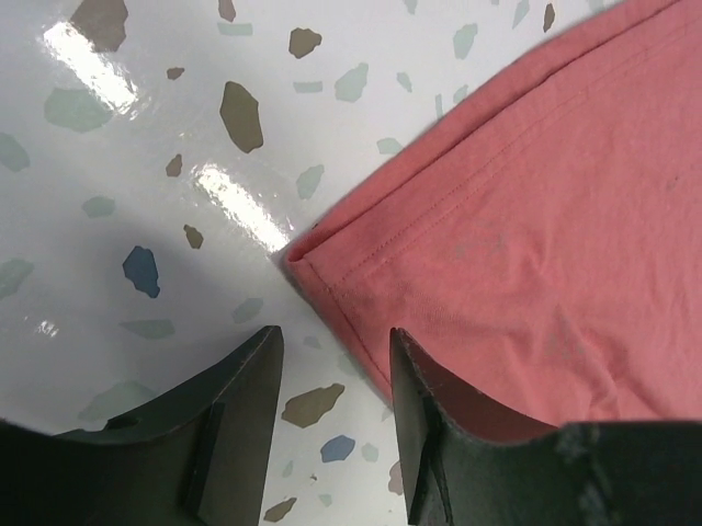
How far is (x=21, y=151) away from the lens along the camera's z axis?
107 millimetres

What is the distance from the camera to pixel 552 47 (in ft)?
0.650

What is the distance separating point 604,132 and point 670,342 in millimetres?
187

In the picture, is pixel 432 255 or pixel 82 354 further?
pixel 432 255

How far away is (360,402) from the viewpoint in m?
0.176

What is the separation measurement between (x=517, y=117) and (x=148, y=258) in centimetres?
16.2

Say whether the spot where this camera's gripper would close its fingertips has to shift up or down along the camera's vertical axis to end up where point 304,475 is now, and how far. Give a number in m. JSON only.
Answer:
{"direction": "down", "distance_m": 0.058}

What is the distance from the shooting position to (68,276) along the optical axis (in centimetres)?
11.7

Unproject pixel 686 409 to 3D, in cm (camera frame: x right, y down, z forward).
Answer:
(27.5, 12.0, 35.5)

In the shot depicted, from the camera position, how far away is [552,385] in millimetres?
246

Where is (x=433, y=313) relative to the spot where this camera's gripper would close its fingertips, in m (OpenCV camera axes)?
(0.041, -0.004, 0.039)

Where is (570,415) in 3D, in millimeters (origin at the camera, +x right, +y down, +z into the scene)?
(132, 93, 263)

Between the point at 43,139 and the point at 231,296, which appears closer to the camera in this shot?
the point at 43,139

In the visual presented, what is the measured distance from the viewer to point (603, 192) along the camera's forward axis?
0.785 ft

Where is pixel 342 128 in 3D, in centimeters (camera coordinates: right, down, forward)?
(-0.5, -4.9, 15.2)

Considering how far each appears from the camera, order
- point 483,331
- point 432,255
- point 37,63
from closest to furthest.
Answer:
point 37,63 → point 432,255 → point 483,331

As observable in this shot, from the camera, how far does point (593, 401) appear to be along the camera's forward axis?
27.4cm

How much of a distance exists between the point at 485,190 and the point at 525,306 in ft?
0.226

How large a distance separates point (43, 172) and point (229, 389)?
0.254 feet

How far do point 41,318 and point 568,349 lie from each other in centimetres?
25.1

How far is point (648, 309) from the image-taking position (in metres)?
0.291

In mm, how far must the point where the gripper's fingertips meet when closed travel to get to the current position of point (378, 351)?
33

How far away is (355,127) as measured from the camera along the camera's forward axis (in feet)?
0.506

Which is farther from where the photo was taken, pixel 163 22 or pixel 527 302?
pixel 527 302

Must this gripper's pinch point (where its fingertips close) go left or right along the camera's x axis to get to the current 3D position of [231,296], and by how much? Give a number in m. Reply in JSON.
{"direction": "left", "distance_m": 0.034}

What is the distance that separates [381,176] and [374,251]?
0.094 feet

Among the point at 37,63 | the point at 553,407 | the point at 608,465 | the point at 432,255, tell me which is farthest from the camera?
the point at 553,407
